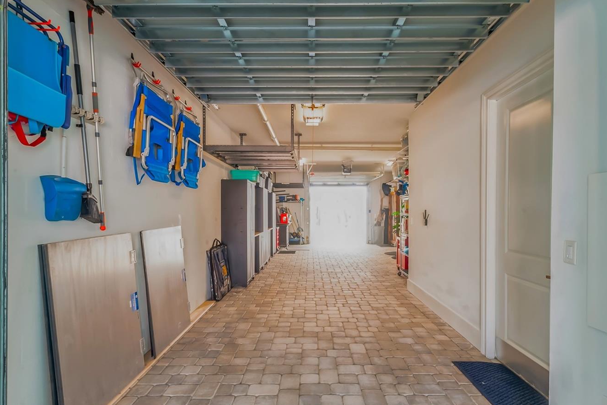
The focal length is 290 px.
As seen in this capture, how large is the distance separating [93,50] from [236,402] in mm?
2640

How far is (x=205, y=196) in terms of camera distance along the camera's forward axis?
4.29 m

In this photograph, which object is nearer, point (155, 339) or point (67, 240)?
point (67, 240)

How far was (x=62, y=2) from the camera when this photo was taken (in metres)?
1.87

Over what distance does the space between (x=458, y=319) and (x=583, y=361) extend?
1699 millimetres

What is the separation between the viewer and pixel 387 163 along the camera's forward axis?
914cm

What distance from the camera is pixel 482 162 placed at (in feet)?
8.43

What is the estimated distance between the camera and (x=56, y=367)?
166 centimetres

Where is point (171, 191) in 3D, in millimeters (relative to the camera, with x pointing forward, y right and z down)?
(3229, -1433, -118)

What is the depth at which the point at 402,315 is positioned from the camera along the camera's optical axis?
359cm

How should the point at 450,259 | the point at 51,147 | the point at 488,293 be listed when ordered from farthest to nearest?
1. the point at 450,259
2. the point at 488,293
3. the point at 51,147

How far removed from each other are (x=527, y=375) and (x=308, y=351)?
179cm

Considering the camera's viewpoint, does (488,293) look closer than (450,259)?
Yes

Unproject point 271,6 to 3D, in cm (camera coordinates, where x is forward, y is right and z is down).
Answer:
(204, -22, -137)

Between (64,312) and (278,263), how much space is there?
603 centimetres

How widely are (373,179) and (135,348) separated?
1038 centimetres

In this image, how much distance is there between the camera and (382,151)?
816cm

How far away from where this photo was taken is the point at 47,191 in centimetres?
167

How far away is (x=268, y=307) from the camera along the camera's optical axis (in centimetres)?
403

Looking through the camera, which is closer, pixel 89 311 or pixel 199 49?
pixel 89 311

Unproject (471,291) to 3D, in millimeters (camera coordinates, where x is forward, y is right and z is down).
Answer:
(2774, 1671, 888)

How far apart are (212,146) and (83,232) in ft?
7.86

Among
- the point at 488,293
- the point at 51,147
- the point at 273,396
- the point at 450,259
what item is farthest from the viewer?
the point at 450,259
